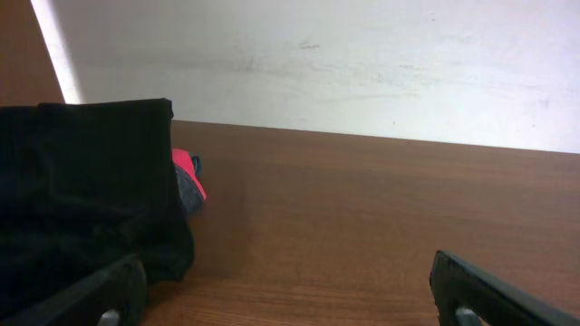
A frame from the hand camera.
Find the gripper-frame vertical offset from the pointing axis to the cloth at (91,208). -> down by 5.8 centimeters
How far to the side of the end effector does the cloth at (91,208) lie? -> left by 15.3 centimeters
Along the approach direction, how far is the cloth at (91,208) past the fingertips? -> ~11.6 centimeters
